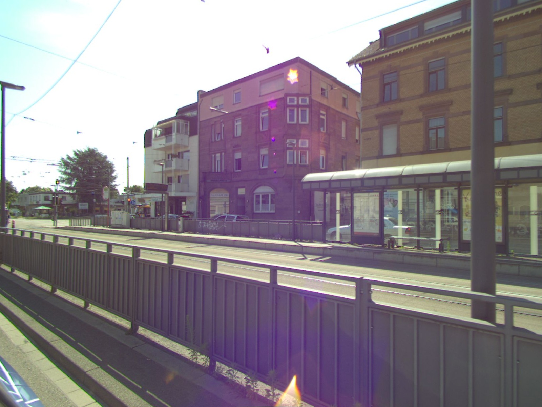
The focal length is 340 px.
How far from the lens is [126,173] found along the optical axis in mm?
42639

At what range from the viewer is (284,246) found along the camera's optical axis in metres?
13.9

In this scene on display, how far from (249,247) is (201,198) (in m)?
19.9

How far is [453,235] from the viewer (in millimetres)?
19580

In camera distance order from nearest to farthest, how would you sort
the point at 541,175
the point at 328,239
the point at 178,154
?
the point at 541,175
the point at 328,239
the point at 178,154

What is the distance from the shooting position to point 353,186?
12424 mm

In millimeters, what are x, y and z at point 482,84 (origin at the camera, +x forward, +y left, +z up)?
(1713, -1074, 587)

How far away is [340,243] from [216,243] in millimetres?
6095

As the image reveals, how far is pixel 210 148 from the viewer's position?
36.6 metres

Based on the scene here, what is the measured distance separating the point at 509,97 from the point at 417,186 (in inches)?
452

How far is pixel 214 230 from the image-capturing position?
20538mm

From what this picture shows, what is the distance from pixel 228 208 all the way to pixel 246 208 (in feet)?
9.33

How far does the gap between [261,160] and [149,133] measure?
21.0m

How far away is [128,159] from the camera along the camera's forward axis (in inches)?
1691

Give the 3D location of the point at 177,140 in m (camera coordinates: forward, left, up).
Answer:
(38.09, 10.57, 6.92)

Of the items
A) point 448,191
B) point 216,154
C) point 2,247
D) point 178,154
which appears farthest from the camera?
point 178,154

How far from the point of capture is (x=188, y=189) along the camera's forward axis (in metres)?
39.1

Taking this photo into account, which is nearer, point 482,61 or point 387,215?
point 482,61

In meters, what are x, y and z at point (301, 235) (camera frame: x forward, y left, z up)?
(16.18, -1.45, -1.47)

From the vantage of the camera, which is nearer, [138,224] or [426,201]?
[426,201]

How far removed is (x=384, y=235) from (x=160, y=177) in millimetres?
35358

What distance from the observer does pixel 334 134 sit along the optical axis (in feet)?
109

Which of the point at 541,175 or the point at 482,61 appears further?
the point at 541,175
